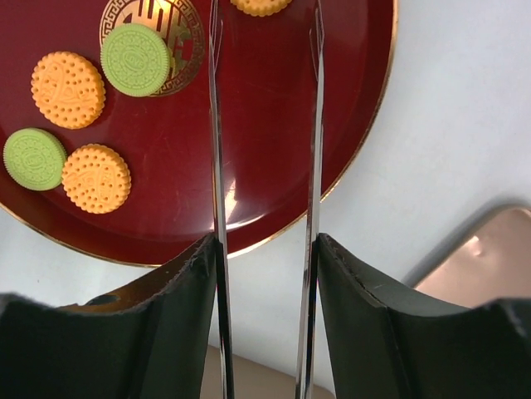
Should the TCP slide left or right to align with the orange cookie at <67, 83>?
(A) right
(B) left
(B) left
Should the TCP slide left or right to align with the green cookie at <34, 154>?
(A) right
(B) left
(B) left
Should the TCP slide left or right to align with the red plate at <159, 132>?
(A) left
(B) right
(A) left
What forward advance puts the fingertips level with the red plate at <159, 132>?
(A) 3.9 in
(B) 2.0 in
(A) 3.9 in
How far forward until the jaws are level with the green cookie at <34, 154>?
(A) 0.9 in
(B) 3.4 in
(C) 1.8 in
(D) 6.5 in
(B) 3.4 in
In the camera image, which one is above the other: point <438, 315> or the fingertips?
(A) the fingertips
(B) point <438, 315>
(A) the fingertips
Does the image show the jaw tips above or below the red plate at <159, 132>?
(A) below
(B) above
(A) below
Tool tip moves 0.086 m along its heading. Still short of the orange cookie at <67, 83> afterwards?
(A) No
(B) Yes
(B) Yes
